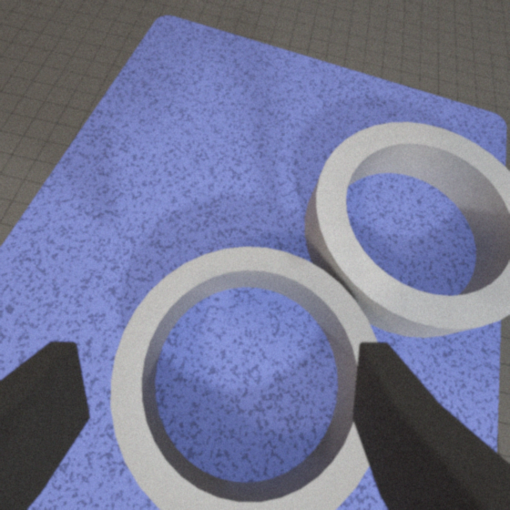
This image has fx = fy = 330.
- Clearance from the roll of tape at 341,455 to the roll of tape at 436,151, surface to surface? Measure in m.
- Approximately 0.004m.
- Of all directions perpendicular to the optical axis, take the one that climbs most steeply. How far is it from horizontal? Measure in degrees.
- Approximately 22°.
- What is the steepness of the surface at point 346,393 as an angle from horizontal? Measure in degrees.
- Approximately 90°.
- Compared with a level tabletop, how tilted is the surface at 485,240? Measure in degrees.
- Approximately 90°.
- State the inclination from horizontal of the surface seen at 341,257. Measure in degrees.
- Approximately 1°.
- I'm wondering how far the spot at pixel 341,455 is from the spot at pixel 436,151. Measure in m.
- Approximately 0.143m.
